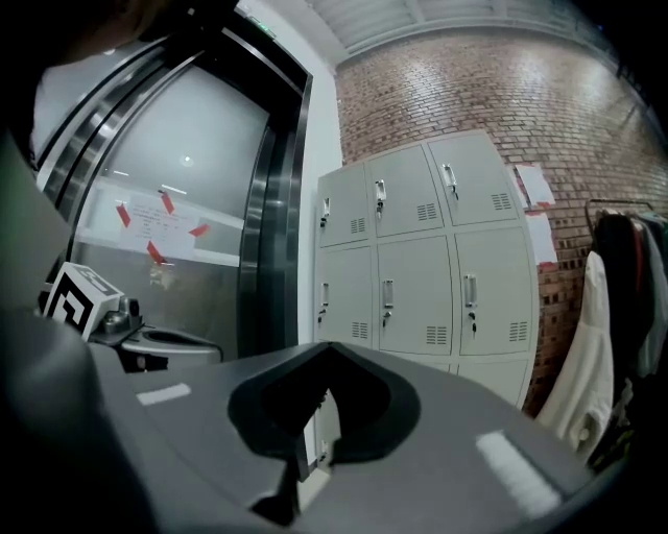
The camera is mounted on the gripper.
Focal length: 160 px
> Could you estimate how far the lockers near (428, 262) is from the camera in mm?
Around 507 millimetres.
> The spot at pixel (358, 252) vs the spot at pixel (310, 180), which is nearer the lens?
The spot at pixel (358, 252), I think.
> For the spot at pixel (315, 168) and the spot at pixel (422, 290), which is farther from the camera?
the spot at pixel (315, 168)
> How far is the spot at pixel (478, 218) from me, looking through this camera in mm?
423 millimetres or so.
